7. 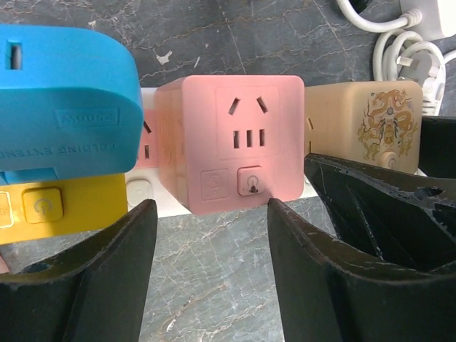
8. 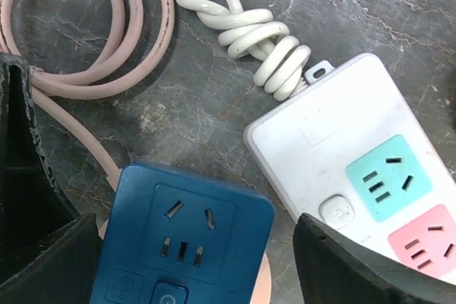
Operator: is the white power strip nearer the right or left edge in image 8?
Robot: Right
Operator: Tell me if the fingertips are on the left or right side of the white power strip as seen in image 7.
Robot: Left
